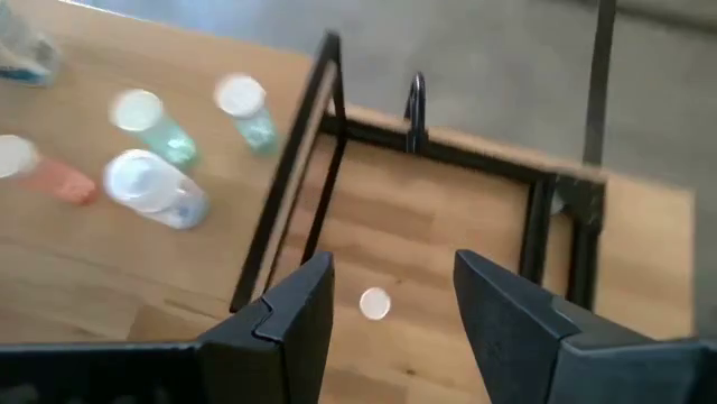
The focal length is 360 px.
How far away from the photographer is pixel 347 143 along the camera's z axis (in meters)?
0.438

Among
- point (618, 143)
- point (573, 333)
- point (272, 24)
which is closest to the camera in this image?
point (573, 333)

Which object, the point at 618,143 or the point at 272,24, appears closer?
the point at 618,143

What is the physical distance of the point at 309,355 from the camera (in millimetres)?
74

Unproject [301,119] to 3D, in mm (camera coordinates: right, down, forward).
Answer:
(-43, -58, 250)

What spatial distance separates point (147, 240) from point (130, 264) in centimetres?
1.8

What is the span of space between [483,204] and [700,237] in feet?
4.551

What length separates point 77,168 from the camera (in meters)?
0.262

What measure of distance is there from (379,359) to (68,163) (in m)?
0.316

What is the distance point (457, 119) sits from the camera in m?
1.411

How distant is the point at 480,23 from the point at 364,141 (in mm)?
1401

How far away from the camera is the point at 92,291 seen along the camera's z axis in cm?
37.9

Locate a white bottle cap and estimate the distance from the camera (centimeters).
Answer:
[375, 303], 32.5 centimeters

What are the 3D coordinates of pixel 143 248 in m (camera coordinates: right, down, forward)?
(-0.151, 0.031, 0.247)

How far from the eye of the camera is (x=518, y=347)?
7.2cm

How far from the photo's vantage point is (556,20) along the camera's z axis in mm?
1560

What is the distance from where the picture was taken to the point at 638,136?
1.411m

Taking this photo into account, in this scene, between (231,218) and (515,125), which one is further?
(515,125)
